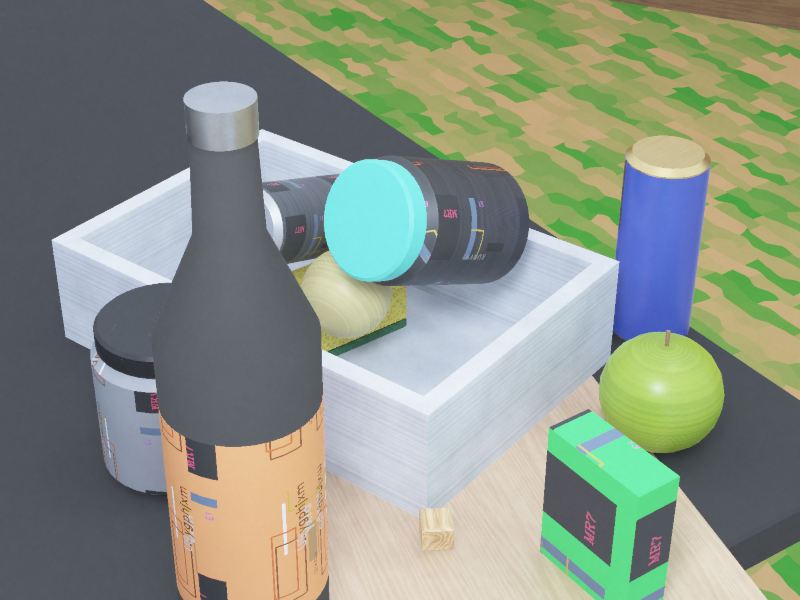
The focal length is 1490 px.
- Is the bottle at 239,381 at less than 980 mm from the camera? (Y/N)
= Y.
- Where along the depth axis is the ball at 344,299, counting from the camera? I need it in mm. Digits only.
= 904
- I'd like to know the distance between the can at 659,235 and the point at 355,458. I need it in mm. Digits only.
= 242
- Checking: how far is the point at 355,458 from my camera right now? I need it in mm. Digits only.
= 857
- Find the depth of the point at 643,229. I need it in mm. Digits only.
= 936
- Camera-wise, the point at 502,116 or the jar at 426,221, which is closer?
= jar at 426,221
